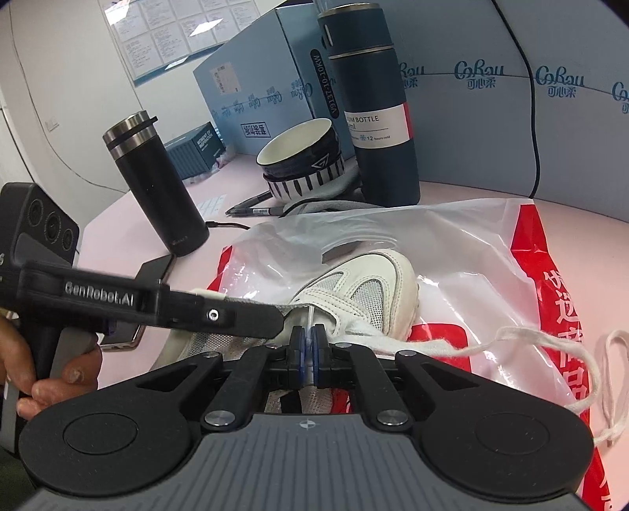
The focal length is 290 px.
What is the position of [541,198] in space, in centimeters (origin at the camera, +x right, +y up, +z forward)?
(27.2, 7.4, 25.1)

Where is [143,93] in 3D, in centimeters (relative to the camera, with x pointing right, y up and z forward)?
(-113.1, 118.1, 157.7)

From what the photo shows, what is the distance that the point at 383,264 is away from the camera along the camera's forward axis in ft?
0.645

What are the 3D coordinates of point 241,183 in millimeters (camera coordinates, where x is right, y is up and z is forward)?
(-125, 154, 555)

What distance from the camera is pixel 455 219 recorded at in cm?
21.7

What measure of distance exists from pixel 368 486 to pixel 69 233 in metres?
0.241

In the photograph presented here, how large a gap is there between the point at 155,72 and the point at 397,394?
2309 mm

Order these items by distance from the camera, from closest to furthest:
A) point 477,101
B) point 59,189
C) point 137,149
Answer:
1. point 477,101
2. point 137,149
3. point 59,189

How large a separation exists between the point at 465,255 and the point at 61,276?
10.28 inches

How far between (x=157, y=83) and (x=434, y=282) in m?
2.218

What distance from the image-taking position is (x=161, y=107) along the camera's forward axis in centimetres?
170.7

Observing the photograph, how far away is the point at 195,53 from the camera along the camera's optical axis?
168.4cm

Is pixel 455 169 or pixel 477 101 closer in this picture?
pixel 477 101

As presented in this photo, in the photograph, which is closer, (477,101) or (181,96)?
(477,101)

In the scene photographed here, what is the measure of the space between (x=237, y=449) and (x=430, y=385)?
0.050m

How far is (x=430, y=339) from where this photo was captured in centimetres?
18.5

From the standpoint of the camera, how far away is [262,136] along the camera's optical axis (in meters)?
0.594

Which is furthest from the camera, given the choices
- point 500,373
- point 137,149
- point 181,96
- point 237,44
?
point 181,96

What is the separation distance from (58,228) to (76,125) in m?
1.989

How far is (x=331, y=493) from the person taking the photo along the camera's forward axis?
0.113 ft

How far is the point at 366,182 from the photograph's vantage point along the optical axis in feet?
1.032

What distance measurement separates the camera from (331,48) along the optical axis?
221 millimetres

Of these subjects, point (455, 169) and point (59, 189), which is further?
point (59, 189)
